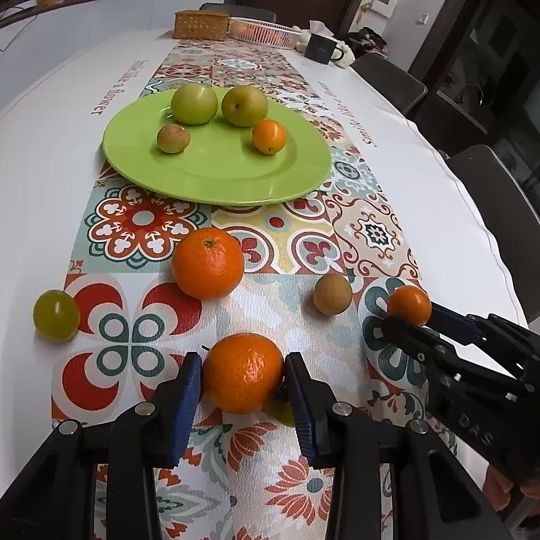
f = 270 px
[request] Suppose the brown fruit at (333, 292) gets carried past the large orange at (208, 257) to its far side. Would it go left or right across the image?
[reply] Left
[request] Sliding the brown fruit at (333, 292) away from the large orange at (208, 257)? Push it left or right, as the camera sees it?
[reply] Right
